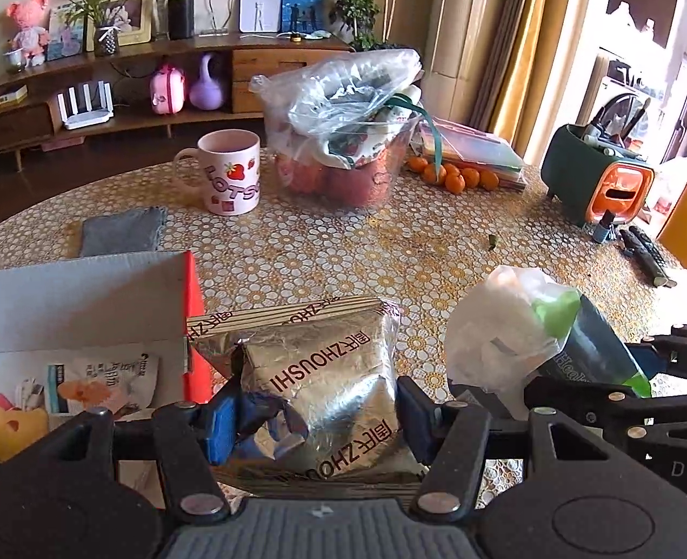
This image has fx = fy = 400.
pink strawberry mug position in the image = (x=231, y=178)
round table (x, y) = (x=325, y=251)
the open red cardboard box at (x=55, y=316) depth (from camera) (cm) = 29.9
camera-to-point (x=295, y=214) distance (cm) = 53.5
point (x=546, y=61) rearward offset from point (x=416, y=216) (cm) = 86.4
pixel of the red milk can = Can't see any red milk can
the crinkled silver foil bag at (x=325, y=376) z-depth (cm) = 12.3
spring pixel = Not visible
